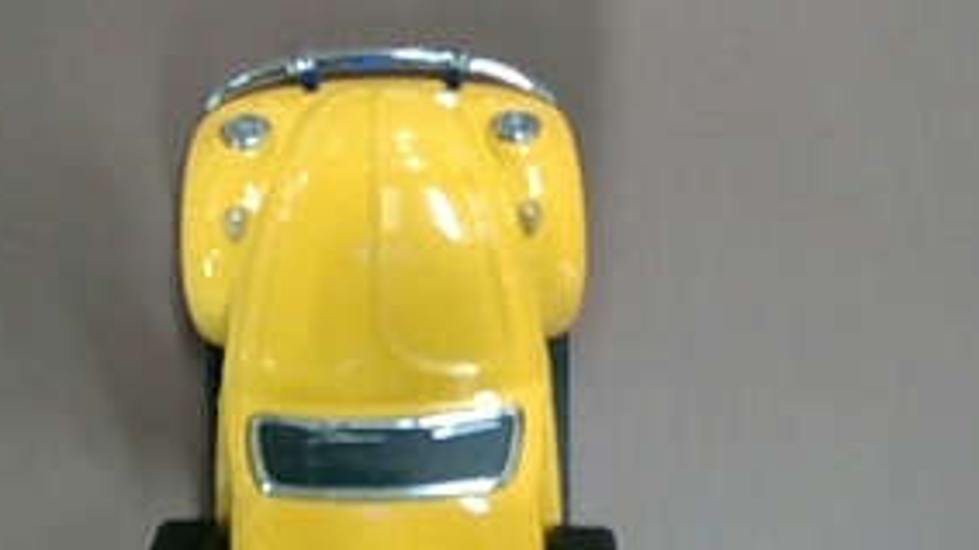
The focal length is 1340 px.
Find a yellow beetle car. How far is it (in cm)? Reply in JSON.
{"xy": [385, 230], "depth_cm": 14.2}
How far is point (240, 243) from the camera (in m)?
0.147
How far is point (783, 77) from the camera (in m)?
0.168
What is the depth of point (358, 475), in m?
0.139
